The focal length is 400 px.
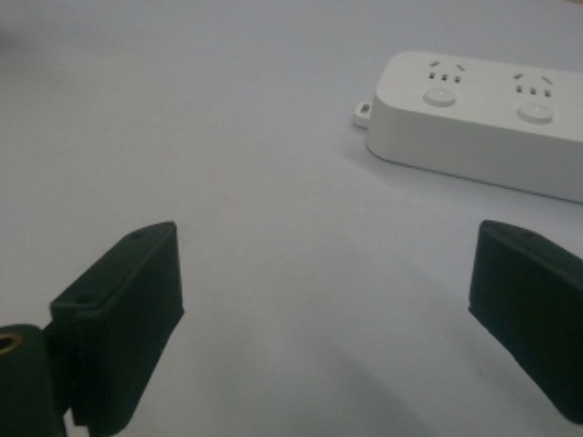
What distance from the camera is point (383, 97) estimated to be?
18.8cm

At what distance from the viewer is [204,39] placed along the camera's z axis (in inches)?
12.52

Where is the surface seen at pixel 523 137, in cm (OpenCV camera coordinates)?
(9.9, -3.5, 16.9)

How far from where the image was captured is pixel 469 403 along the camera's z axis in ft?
0.398

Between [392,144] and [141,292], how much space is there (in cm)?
15.1

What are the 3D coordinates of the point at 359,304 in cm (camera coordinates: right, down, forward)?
(2.5, 3.2, 14.6)

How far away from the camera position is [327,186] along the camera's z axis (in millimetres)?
191

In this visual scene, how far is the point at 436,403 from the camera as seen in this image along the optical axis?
0.397ft

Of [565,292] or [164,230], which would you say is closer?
[565,292]

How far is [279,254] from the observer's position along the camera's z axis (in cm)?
16.2

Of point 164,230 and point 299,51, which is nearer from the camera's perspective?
point 164,230

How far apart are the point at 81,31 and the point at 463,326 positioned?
36.5 cm

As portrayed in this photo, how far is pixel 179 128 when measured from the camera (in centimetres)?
22.7

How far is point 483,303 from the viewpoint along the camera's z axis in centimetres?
9.3

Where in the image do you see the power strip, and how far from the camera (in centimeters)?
(536, 122), 17.2 centimeters

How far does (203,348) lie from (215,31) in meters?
0.284

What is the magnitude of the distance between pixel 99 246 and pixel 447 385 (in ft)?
0.465

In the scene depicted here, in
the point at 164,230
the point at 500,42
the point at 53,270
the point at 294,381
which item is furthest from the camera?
the point at 500,42
